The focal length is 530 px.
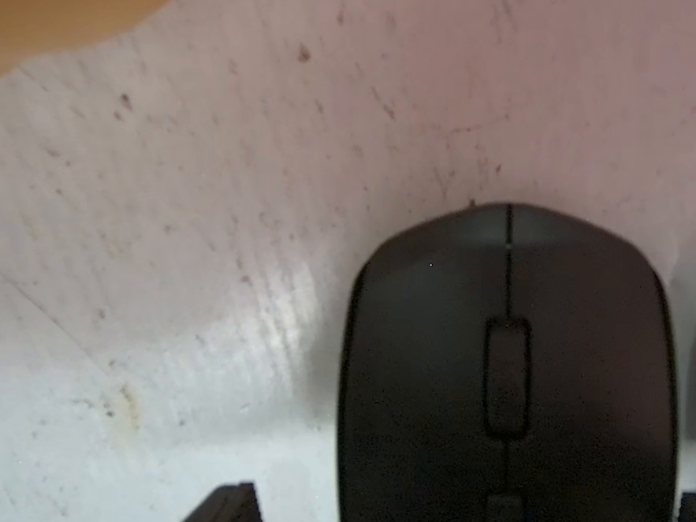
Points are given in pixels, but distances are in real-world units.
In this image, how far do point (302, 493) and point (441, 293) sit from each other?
71 mm

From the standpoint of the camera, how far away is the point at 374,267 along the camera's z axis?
87 millimetres

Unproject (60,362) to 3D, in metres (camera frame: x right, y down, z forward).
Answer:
(-0.059, 0.019, 0.135)

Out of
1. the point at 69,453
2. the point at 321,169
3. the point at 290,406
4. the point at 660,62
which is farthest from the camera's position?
the point at 69,453

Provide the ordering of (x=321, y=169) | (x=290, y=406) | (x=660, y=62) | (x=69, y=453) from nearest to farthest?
(x=660, y=62), (x=321, y=169), (x=290, y=406), (x=69, y=453)

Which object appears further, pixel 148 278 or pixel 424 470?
pixel 148 278

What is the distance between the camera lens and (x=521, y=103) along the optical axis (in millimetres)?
86

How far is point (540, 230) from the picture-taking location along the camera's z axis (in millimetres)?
80

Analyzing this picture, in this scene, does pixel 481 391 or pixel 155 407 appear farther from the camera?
pixel 155 407

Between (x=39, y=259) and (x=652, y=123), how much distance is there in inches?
4.79

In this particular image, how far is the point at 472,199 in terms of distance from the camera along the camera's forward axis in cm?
9.5

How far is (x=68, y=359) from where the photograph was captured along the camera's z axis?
0.134 metres

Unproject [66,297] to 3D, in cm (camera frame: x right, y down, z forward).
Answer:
(-5.5, 0.6, 12.8)

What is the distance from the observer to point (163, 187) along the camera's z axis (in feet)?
0.366

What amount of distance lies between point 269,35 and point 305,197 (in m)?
0.027

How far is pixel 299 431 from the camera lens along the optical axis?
0.126 meters

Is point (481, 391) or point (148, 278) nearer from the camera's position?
point (481, 391)

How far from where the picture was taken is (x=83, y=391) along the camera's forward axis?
13.7cm

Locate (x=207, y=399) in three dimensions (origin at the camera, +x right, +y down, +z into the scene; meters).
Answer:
(-0.028, 0.027, 0.129)

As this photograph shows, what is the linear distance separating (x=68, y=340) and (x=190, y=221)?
0.133 feet

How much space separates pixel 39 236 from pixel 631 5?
0.392 ft

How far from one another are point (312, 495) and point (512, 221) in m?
0.083

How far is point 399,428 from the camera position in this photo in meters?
0.087
